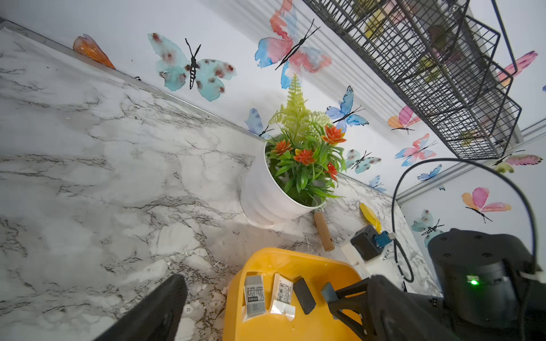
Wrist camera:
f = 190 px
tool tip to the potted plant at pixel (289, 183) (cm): 18.6
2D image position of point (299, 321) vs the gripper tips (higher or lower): lower
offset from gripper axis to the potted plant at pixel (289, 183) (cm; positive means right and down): (2.0, 4.9)
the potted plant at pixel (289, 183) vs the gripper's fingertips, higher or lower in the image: higher
